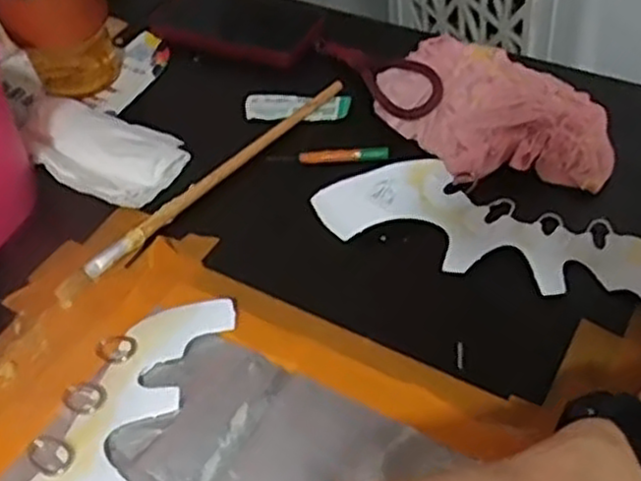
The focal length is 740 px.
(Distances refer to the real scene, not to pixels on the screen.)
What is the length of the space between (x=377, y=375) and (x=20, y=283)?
26.3 cm

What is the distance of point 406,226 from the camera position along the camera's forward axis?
19.87 inches

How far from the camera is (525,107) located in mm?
531

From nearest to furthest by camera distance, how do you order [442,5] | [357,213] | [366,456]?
1. [366,456]
2. [357,213]
3. [442,5]

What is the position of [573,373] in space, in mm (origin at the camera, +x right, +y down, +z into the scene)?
(148, 77, 428)

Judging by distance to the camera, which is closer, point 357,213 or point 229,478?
point 229,478

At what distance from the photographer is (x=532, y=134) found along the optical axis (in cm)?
52.1

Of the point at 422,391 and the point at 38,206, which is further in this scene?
the point at 38,206

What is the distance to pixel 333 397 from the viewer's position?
428mm

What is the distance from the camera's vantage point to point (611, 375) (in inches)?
16.62

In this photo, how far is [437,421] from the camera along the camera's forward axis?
0.412 metres

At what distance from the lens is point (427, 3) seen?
0.929m

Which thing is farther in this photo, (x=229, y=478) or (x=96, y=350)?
(x=96, y=350)

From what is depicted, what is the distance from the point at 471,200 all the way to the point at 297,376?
0.590 ft

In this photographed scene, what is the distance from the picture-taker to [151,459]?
1.344ft

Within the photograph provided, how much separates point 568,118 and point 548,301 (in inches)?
5.80

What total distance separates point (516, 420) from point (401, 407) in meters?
0.064

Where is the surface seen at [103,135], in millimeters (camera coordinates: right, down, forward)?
(-168, -81, 586)

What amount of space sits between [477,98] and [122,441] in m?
0.332

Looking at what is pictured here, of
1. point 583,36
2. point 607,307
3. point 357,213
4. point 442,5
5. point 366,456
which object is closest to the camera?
point 366,456

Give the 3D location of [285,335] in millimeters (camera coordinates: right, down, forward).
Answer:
(-22, 60, 463)

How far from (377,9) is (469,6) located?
0.205 m

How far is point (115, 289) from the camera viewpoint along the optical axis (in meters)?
0.499
